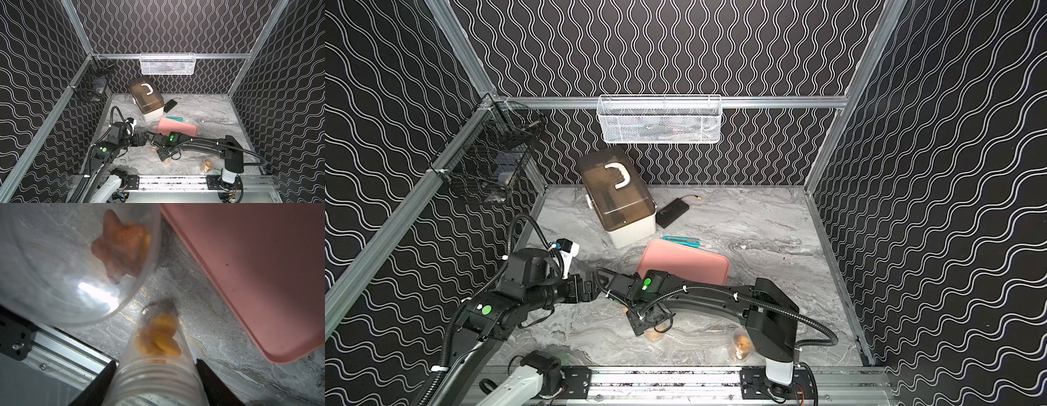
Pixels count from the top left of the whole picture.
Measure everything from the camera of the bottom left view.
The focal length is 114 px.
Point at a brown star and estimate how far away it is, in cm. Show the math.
Location: (120, 247)
Endpoints: (107, 277), (129, 225)
Span in pixels = √((129 - 107)² + (277 - 225)²) = 56 px
Real span ≈ 4.0 cm
Depth = focal length · real span / span in pixels = 114 · 4.0 / 56 = 8.1 cm
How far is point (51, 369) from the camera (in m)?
0.202
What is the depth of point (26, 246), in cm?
15.3
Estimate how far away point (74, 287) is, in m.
0.166
